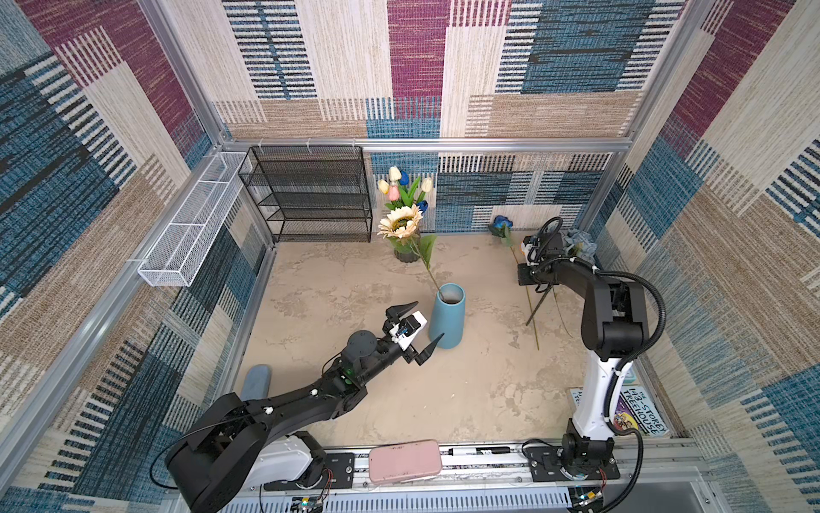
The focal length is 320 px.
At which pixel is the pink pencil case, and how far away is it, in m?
(389, 463), 0.737 m
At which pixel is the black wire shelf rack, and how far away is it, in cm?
(303, 193), 113.0 cm
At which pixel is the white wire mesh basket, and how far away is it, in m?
(203, 212), 1.018 m
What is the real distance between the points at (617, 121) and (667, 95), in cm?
12.5
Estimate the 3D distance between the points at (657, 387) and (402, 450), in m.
0.730
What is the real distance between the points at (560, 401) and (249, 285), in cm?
103.3
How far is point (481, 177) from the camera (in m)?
1.103
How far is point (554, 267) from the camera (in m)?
0.792
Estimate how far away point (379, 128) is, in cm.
95.5
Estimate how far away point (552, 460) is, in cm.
75.4
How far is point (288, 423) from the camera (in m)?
0.503
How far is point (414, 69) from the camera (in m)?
0.821
